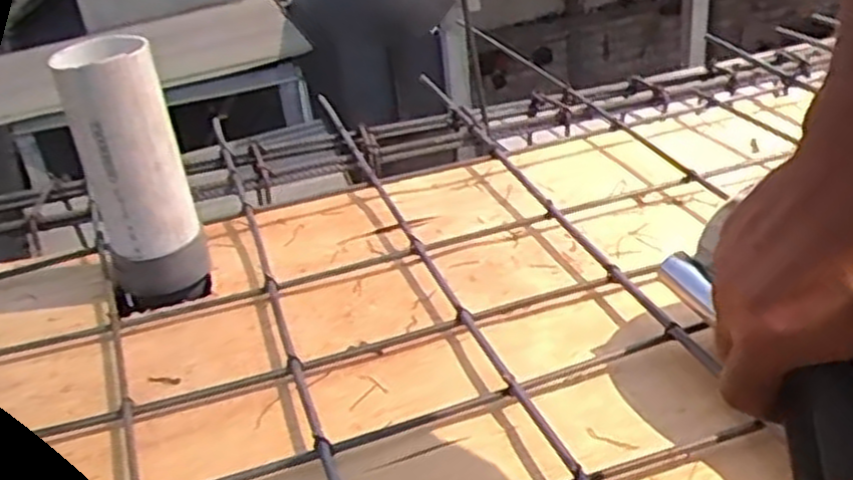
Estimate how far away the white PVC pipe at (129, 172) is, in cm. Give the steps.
Edge pixels: (93, 37), (171, 304)
True size ≈ 23.0 cm
Apparent size = √((171 - 93)² + (304 - 37)²) = 278 px
Focal length ≈ 800 px
Depth = focal length × true size / apparent size = 800 × 23.0 / 278 = 66.2 cm
